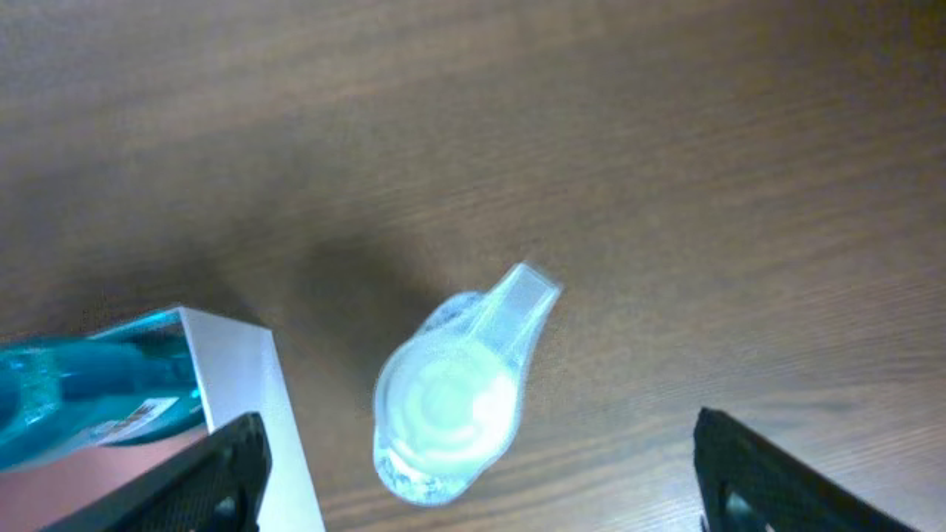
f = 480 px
- lateral delta fingertips to the bottle at (451, 382)
- 0.4 cm to the left.
- Still short of the bottle at (451, 382) after the jaws advance 1 cm straight ahead? Answer yes or no.
- Yes.
